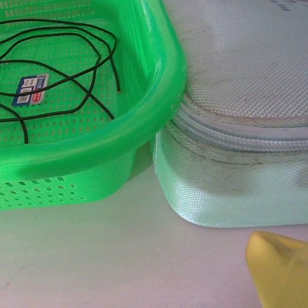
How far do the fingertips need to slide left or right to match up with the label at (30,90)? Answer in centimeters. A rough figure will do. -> 10 left
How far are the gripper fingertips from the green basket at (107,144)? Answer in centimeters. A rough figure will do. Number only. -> 4
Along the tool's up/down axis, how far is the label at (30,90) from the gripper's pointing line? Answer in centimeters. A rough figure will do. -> 1 up
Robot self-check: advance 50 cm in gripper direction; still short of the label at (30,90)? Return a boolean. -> false
